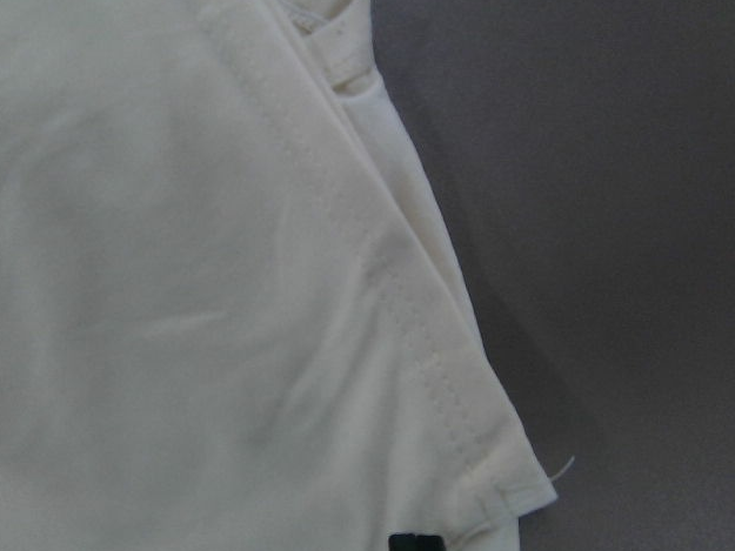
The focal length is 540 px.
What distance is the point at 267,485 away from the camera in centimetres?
15.5

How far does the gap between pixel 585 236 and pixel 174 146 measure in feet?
0.404

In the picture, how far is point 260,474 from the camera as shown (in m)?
0.155

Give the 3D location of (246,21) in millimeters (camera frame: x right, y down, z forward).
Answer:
(-35, -73, 157)

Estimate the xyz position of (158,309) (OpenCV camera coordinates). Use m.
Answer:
(-0.059, 0.010, 0.155)

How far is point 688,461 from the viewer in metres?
0.163

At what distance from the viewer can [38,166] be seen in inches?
6.01

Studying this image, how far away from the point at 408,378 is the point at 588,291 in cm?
6.0

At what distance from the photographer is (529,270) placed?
16.2 cm

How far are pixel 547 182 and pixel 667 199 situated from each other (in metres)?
0.037

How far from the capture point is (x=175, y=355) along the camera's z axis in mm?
154

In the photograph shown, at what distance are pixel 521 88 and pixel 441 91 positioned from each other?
0.024 metres

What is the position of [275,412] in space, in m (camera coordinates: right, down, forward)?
(-0.026, 0.039, 0.155)

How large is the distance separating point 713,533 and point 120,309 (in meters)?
0.187

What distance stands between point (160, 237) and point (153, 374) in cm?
3.9

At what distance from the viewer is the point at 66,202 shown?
15.4cm

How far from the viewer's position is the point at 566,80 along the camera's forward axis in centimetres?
16.3

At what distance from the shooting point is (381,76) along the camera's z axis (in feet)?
0.519
